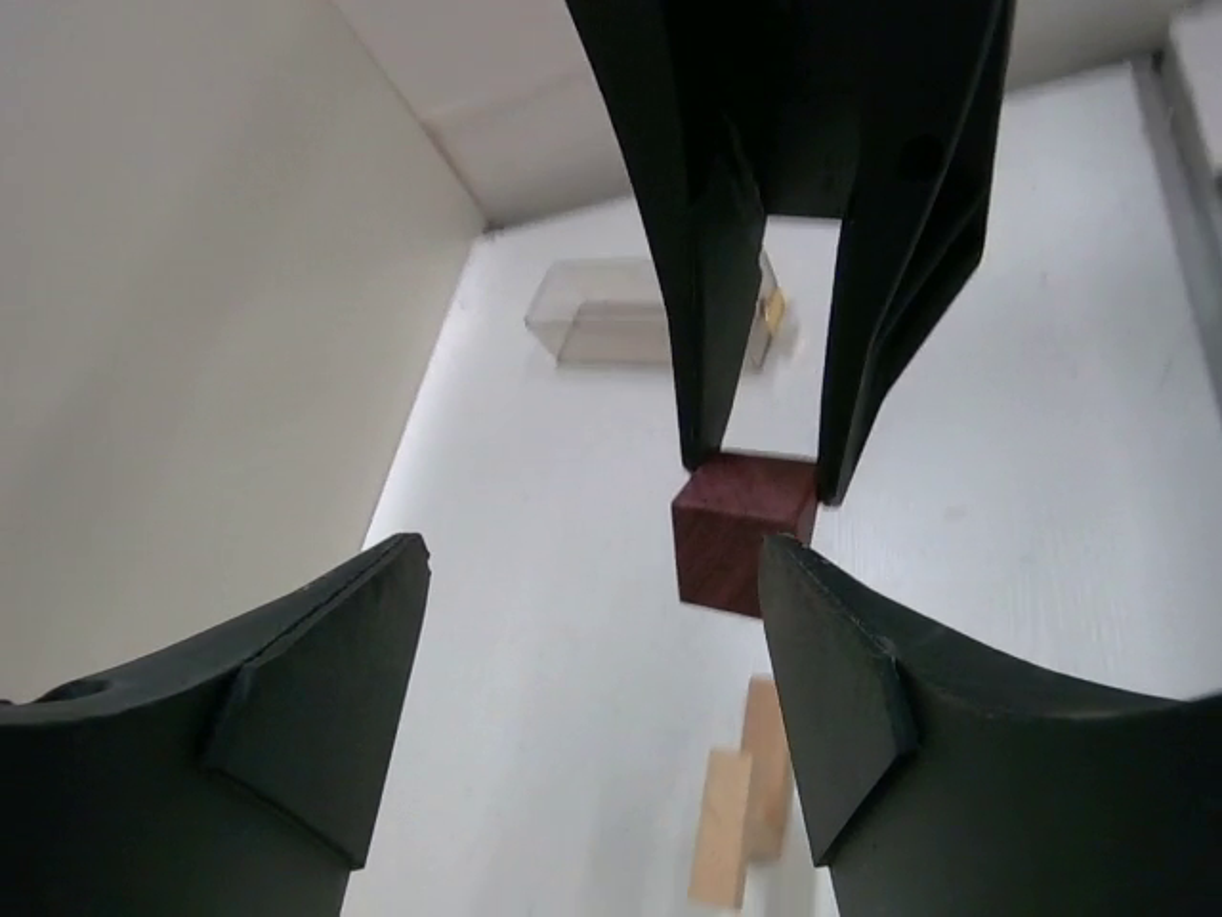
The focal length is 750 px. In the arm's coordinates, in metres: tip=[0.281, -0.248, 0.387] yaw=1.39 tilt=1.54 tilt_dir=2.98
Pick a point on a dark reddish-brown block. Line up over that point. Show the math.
Dark reddish-brown block: pixel (739, 497)
Where the gripper would land: (900, 852)
Gap right in the image ≈ 0.025 m (measured in the arm's xy plane; from this camera angle, the point appears left of the landing spot)
Gap up in the image ≈ 0.021 m
Image right, in the arm's axes = (cos(yaw), sin(yaw)) = (cos(1.39), sin(1.39)) = (0.180, 0.984)
Image up, in the arm's axes = (-sin(yaw), cos(yaw)) = (-0.984, 0.180)
Move = gap right · image right + gap up · image up = 0.025 · (0.180, 0.984) + 0.021 · (-0.984, 0.180) = (-0.016, 0.028) m
New position = tip + move = (0.281, -0.248) + (-0.016, 0.028) = (0.265, -0.220) m
Length of the move = √((-0.016)² + 0.028²) = 0.032 m
Lined up before the move (within 0.02 m)? 0.032 ≥ 0.02, so no
